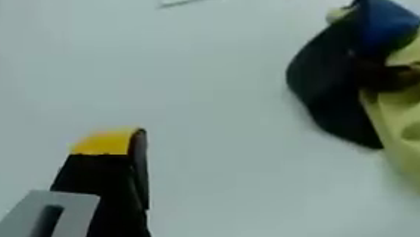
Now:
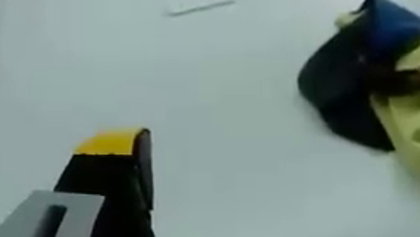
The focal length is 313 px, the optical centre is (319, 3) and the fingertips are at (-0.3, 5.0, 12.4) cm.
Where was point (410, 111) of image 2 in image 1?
[400, 107]
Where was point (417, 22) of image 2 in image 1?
[410, 19]
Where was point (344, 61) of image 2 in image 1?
[334, 55]
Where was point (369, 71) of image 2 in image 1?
[358, 65]
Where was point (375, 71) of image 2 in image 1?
[364, 66]
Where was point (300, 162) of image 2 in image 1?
[286, 158]
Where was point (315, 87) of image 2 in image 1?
[303, 81]
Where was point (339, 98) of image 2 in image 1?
[326, 93]
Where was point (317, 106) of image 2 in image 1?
[305, 101]
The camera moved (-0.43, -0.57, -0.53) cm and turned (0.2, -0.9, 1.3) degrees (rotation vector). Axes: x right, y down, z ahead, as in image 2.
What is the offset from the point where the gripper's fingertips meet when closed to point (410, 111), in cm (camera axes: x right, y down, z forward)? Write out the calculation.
Match in image 1: (400, 107)
Lens distortion: too large to triangulate
Depth: about 25.4 cm
Right of the camera: about 7.9 cm
Down from the camera: about 9.4 cm
From the fingertips = (right, down, depth) - fingertips = (7.9, 9.4, 25.4) - (-0.3, 5.0, 12.4) = (8.2, 4.4, 13.0) cm
Between the fingers? no
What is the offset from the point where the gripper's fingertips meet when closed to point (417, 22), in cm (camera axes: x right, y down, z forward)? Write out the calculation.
Match in image 1: (410, 19)
Lens distortion: small
With the camera's turn undone = (410, 19) rotated by (-0.2, 0.9, -1.3) degrees = (416, 18)
Shift in y = 18 - 22 = -4 px, too small to triangulate
Depth: about 35.3 cm
Right of the camera: about 11.5 cm
Down from the camera: about 2.3 cm
From the fingertips = (right, down, depth) - fingertips = (11.5, 2.3, 35.3) - (-0.3, 5.0, 12.4) = (11.8, -2.7, 22.9) cm
Between the fingers? no
